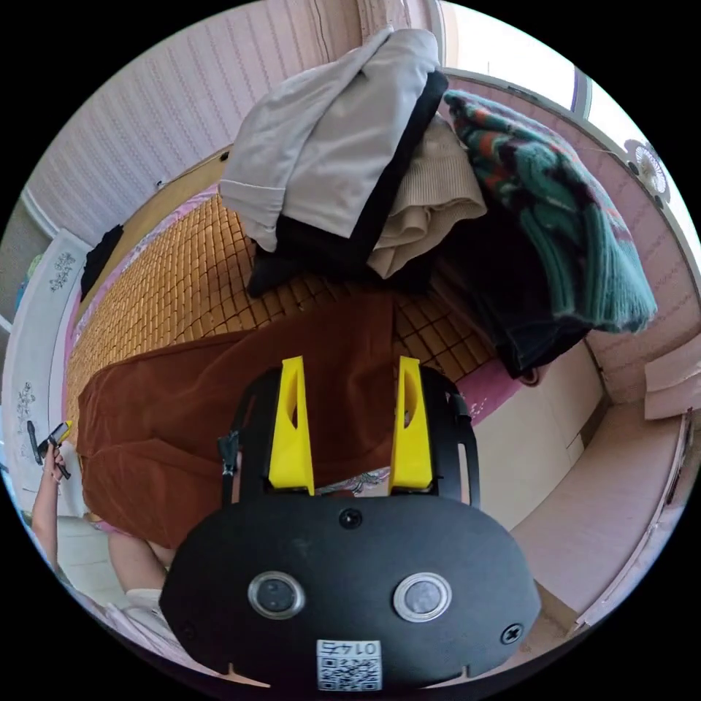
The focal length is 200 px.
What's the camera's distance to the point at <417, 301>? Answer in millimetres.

about 267 millimetres

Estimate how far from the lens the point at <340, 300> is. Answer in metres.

about 0.269 metres

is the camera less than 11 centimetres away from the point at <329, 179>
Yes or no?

no

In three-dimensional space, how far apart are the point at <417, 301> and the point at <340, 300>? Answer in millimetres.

about 105 millimetres

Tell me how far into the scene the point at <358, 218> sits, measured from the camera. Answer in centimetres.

about 17.1 centimetres

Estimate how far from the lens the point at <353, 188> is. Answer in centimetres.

about 15.2 centimetres

